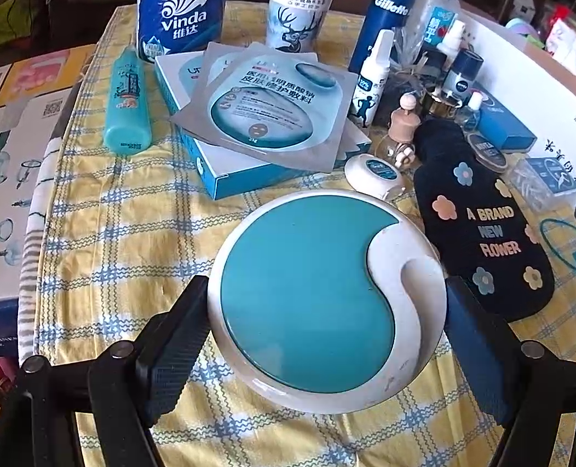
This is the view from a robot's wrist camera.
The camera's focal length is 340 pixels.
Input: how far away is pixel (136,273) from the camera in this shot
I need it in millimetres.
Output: The camera is 170 millimetres from pixel (136,273).
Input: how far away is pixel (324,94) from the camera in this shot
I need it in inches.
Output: 10.7 inches.
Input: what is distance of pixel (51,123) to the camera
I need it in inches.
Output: Maybe 11.5 inches.
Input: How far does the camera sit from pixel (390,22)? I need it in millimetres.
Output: Pixel (390,22) sits about 313 millimetres away.
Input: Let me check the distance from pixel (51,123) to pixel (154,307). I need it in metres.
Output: Around 0.278 metres, point to point.
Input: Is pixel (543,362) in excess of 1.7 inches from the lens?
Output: yep
